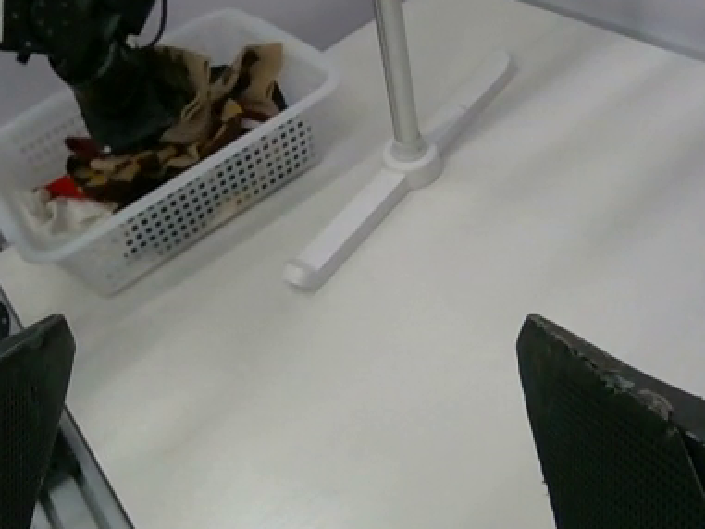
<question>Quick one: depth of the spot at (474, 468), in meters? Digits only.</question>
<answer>0.513</answer>
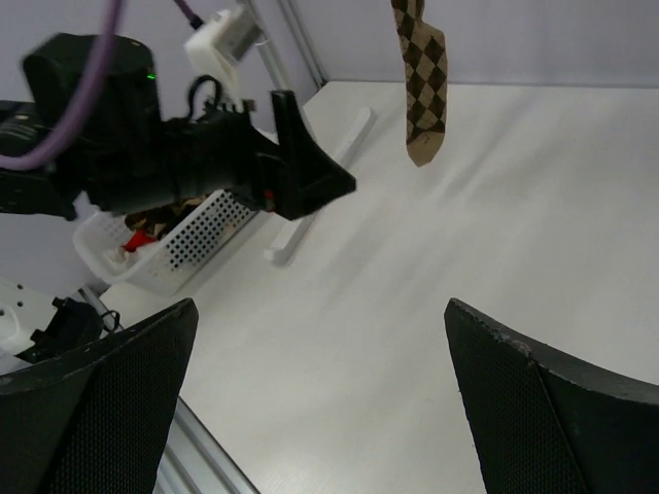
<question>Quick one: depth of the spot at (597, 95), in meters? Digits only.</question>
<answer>0.587</answer>
